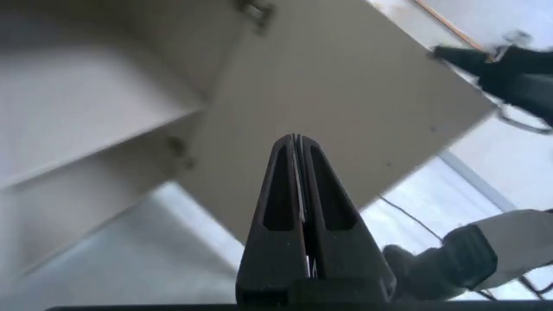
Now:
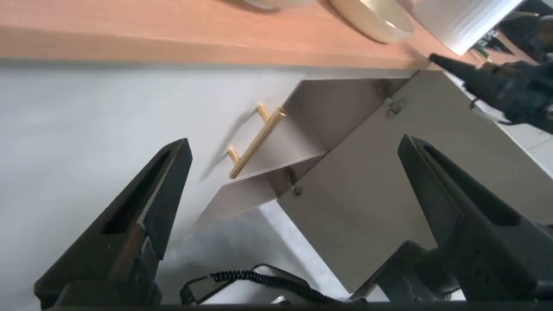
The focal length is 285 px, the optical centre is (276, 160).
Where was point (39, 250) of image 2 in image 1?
out of view
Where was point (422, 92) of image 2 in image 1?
out of view
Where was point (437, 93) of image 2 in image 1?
out of view
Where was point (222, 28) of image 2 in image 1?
out of view
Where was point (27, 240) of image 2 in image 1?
out of view
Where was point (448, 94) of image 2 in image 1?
out of view
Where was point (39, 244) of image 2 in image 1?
out of view
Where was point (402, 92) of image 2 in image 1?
out of view
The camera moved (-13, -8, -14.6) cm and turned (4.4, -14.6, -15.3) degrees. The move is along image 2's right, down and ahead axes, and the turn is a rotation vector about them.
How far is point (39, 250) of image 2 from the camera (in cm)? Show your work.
Match in image 1: out of view, so can't triangulate
Depth ≈ 31.8 cm
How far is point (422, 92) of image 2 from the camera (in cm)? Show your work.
Match in image 1: out of view, so can't triangulate
Depth ≈ 59.3 cm
